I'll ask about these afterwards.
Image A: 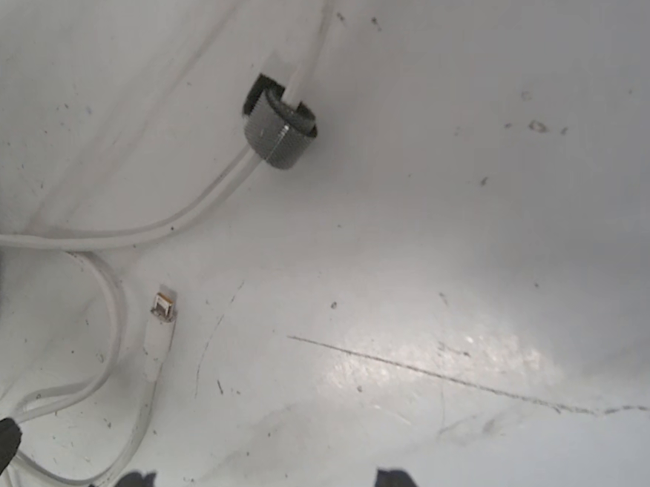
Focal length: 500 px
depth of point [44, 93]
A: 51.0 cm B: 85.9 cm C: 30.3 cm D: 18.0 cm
D: 18.0 cm
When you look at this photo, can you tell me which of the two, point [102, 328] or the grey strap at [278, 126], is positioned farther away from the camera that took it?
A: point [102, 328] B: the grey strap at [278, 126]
A: point [102, 328]
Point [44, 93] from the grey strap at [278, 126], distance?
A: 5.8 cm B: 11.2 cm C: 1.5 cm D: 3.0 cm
B: 11.2 cm
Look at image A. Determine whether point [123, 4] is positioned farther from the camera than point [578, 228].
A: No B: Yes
B: Yes
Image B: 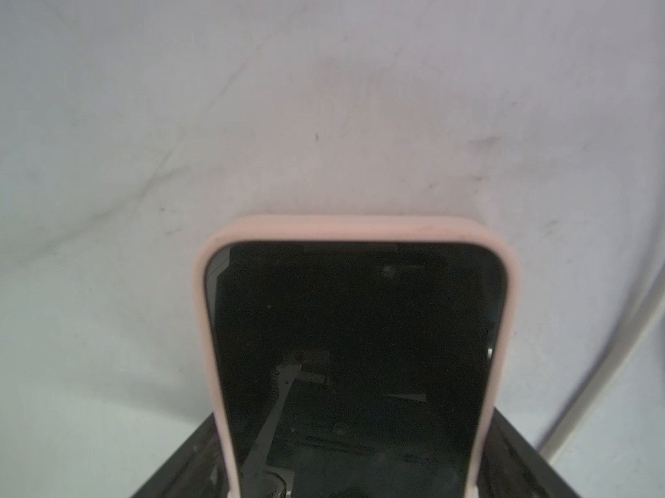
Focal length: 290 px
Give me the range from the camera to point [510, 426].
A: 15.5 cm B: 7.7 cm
B: 7.7 cm
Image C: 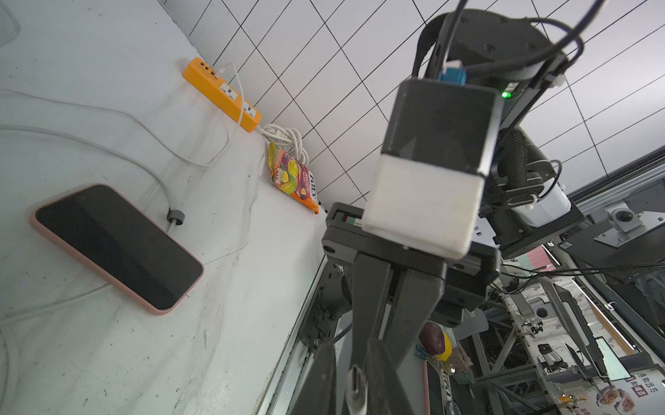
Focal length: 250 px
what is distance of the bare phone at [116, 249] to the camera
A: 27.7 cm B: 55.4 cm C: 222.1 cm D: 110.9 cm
A: 27.7 cm
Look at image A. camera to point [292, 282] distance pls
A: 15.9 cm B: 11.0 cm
A: 15.9 cm
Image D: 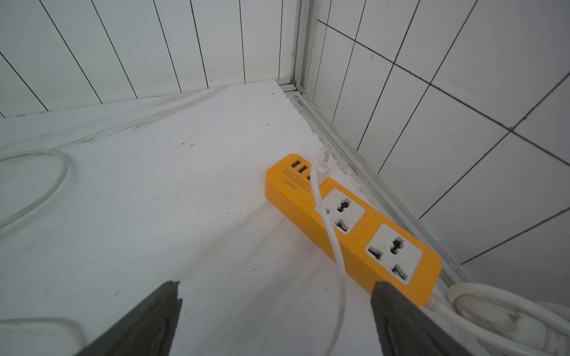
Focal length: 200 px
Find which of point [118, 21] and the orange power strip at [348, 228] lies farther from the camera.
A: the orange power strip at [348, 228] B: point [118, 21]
B: point [118, 21]
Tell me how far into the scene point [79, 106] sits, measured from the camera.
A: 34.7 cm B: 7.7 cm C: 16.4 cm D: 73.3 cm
A: 34.7 cm
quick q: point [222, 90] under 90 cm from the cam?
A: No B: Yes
B: Yes
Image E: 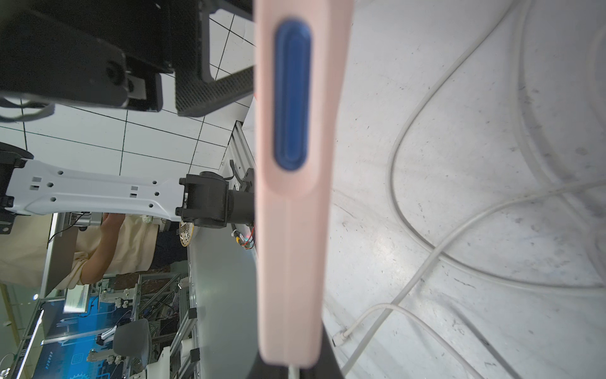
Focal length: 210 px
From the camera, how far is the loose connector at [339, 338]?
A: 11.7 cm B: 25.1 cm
B: 25.1 cm
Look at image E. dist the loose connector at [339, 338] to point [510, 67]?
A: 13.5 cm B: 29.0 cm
B: 29.0 cm
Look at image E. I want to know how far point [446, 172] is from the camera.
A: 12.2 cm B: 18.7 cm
B: 18.7 cm
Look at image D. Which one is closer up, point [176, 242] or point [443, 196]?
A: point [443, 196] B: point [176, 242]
B: point [176, 242]
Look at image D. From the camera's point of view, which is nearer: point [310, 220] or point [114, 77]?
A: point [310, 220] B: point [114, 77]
A: point [310, 220]
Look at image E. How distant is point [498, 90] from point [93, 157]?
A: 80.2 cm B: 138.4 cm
A: 80.2 cm
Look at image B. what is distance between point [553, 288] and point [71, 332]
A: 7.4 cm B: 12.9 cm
B: 12.9 cm
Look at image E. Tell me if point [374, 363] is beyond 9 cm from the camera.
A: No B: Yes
B: Yes
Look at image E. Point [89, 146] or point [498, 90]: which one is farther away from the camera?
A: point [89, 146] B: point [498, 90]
A: point [89, 146]
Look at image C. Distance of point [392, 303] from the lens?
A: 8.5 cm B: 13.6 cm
B: 13.6 cm
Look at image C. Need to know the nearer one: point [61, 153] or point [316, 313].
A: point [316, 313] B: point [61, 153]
B: point [61, 153]
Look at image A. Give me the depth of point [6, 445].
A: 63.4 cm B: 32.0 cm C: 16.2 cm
C: 16.2 cm
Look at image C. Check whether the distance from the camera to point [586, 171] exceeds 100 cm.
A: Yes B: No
B: No
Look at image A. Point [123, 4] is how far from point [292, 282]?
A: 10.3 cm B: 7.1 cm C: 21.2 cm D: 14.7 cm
A: 10.3 cm
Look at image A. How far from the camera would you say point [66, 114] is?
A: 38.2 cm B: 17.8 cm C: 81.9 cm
B: 17.8 cm
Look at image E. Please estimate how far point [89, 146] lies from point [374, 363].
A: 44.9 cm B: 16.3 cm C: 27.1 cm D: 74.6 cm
D: 74.6 cm
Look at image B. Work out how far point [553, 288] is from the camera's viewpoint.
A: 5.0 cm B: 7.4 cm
B: 7.4 cm
